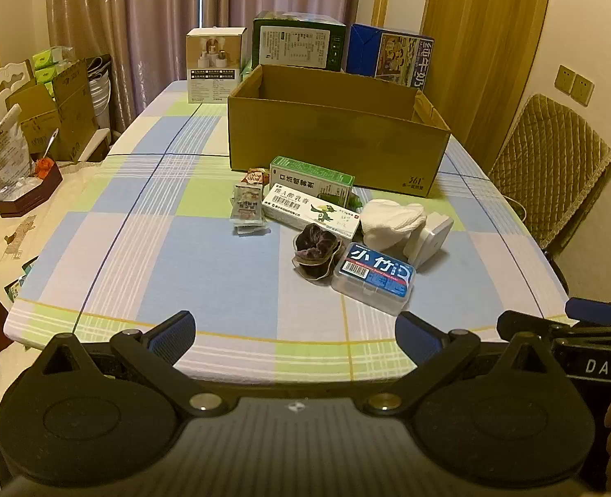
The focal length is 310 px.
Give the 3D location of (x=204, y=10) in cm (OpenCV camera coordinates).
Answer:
(-51.8, -123.4, 116.6)

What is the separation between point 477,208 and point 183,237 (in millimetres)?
498

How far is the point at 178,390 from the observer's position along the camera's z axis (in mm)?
62

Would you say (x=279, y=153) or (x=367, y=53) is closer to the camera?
(x=279, y=153)

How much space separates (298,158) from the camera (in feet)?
1.521

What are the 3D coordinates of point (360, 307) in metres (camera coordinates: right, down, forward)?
(0.060, 0.065, 0.329)

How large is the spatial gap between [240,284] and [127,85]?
67.83 inches

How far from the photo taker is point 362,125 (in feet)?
1.346

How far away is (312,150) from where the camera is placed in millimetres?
450

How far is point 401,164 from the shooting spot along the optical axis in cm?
45.3

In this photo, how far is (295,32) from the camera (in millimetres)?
543

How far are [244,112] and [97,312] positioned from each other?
333 millimetres

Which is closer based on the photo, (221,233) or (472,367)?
(472,367)

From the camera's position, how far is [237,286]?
33.1 cm

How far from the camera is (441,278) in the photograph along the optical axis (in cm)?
37.2

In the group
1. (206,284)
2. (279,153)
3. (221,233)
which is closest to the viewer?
(206,284)

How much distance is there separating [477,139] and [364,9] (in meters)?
0.817

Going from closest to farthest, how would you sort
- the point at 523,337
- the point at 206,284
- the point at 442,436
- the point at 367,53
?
the point at 442,436, the point at 523,337, the point at 206,284, the point at 367,53

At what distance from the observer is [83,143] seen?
3.572 ft

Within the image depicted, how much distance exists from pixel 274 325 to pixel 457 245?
297mm

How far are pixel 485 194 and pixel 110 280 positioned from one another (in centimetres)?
65.7

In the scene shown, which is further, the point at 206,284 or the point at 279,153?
the point at 279,153

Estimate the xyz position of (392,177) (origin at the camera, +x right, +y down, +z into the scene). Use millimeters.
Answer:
(142, -115, 474)
